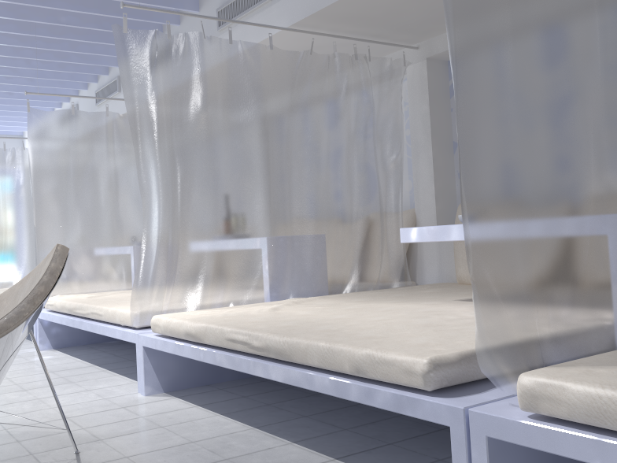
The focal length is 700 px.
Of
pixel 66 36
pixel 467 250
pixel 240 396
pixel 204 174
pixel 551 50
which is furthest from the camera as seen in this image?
pixel 66 36

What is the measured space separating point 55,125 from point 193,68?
2222 mm

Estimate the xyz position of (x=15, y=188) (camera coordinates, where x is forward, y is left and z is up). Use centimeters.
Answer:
(738, 309, 45)

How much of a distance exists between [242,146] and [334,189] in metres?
0.64

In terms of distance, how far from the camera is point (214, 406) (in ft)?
10.4

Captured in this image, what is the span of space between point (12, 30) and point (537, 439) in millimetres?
5197

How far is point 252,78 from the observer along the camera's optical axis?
391cm

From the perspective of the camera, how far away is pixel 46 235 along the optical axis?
543 centimetres

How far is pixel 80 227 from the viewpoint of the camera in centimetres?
555

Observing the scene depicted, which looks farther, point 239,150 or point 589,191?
point 239,150

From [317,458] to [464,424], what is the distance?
78 cm

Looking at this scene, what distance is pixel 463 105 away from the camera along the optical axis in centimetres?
173

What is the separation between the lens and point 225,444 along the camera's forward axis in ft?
8.39

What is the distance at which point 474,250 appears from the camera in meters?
1.72

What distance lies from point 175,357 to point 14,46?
356 centimetres

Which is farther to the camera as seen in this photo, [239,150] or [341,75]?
[341,75]

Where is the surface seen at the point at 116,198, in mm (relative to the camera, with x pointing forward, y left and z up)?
(5742, 1579, 269)

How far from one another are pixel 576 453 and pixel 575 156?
0.86 meters

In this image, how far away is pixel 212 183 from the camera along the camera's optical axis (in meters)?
3.76

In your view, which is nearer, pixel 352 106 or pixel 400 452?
pixel 400 452

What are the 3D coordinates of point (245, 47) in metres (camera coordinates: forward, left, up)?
(3.93, 0.35, 1.04)

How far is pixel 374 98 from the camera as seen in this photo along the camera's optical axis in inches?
177

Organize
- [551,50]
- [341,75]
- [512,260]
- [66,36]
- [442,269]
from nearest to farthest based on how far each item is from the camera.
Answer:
1. [512,260]
2. [551,50]
3. [341,75]
4. [442,269]
5. [66,36]
